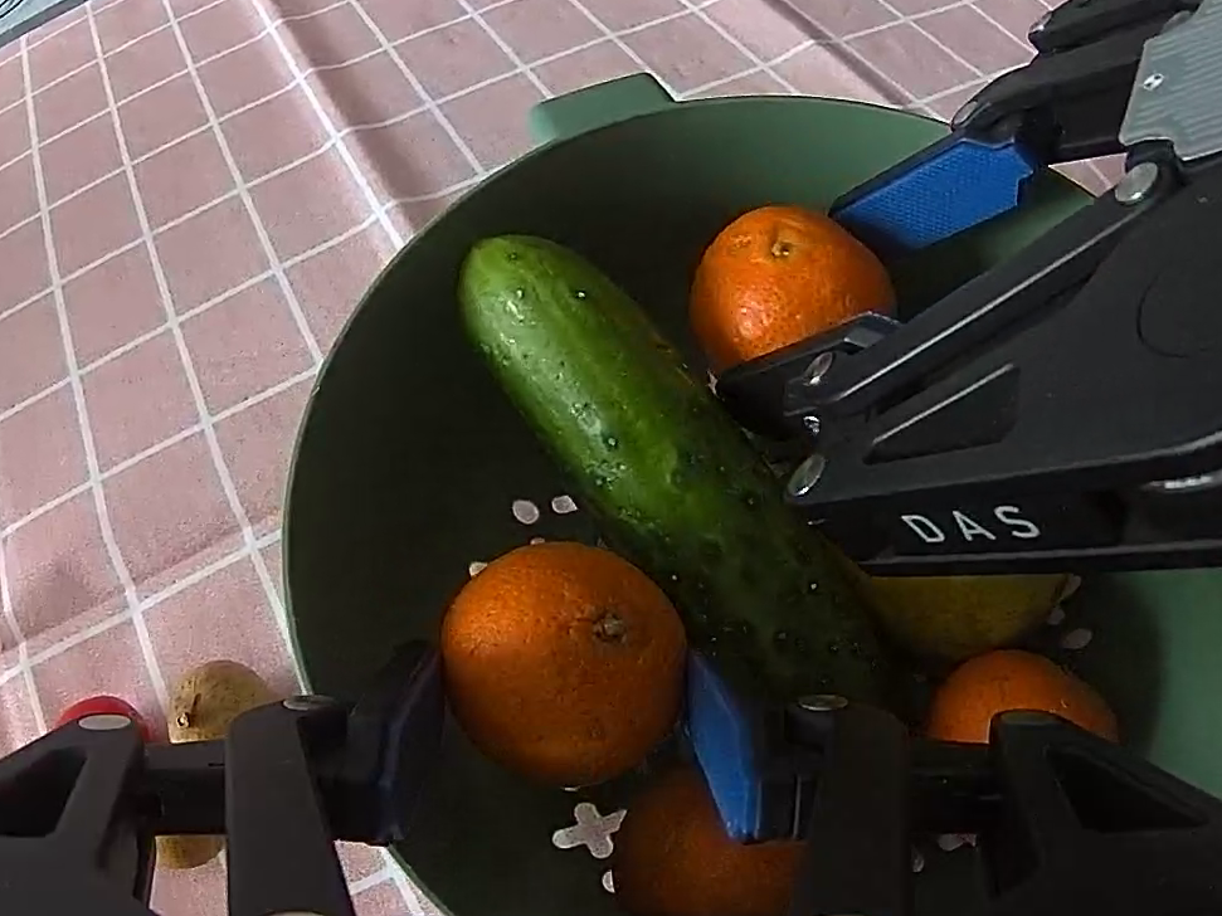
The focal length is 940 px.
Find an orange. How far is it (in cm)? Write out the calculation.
Location: (566, 648)
Endpoints: (476, 576), (649, 749)
Size in pixels = √((649 − 476)² + (749 − 576)²) = 245 px
Actual size ≈ 3.8 cm
Depth = focal length × actual size / size in pixels = 940 × 3.8 / 245 = 14.6 cm
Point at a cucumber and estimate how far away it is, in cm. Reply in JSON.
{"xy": [665, 467], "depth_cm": 17.2}
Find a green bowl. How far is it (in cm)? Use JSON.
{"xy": [419, 478], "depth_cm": 18.9}
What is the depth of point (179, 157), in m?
0.323
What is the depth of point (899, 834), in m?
0.073
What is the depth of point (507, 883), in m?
0.140
